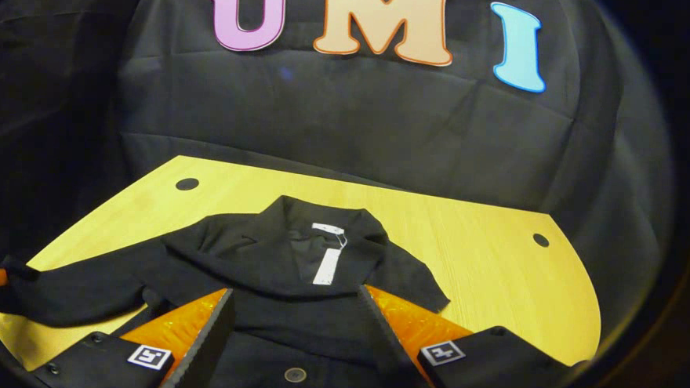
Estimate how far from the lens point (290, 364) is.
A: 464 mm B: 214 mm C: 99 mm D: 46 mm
B
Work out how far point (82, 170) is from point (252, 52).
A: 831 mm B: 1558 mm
A
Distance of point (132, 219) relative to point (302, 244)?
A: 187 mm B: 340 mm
B
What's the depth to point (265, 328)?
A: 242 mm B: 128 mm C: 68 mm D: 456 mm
A
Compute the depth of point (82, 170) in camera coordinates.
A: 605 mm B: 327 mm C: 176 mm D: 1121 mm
A
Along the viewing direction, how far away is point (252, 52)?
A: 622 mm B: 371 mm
A
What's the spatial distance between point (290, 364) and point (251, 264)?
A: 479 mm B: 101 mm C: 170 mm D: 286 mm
C
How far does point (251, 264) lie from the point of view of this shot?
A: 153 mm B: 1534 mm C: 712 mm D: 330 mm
D
